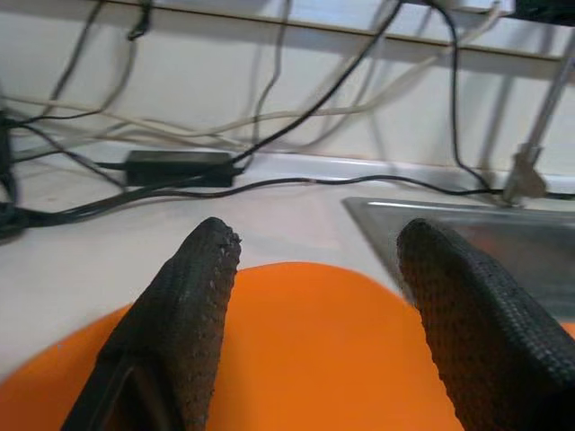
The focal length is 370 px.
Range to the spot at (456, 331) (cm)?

7.1

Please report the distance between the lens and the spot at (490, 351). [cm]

6.2

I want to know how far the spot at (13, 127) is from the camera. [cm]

43.6

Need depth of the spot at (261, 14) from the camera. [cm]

42.6

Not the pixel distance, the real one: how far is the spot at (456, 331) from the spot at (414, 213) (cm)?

41.3

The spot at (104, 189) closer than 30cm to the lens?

No

